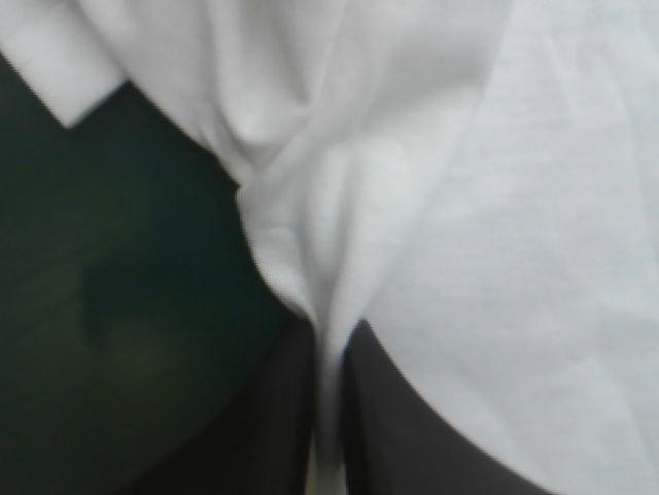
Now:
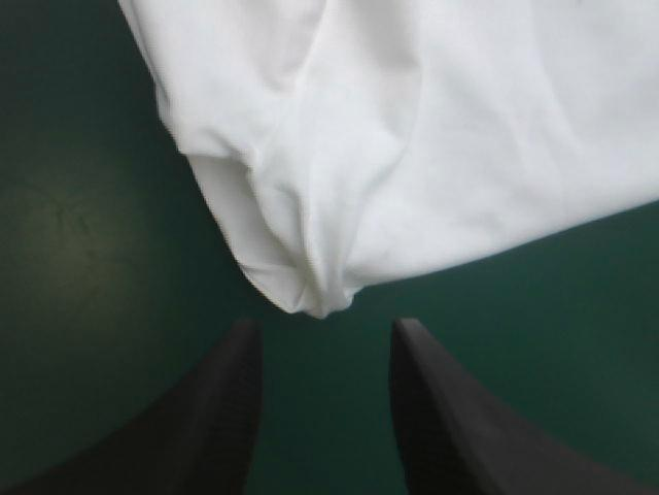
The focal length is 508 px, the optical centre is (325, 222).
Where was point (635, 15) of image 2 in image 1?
out of view
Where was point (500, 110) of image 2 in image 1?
out of view
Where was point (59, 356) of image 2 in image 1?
out of view
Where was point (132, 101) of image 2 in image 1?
out of view
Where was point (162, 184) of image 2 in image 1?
out of view
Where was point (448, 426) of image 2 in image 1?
on the gripper
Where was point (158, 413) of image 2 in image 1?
on the gripper
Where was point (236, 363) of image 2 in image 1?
on the gripper
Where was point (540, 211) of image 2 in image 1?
out of view
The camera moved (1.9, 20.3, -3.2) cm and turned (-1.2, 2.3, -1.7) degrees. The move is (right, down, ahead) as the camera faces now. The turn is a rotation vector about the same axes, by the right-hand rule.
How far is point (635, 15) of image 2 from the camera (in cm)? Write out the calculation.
In image 1: out of view, so can't triangulate
Depth ≈ 18.3 cm
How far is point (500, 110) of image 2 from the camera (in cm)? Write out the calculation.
In image 1: out of view, so can't triangulate
Depth ≈ 18.4 cm
